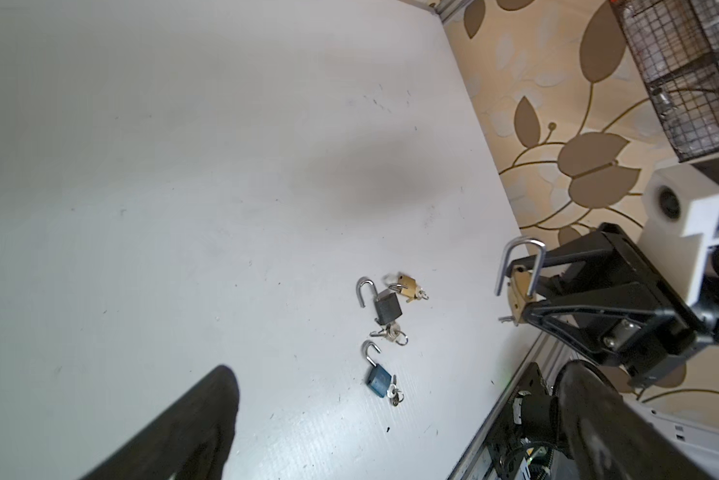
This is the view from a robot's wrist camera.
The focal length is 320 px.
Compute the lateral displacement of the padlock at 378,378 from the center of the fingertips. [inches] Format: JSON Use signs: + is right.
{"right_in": -0.9}
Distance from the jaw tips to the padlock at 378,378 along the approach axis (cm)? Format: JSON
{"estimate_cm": 18.4}
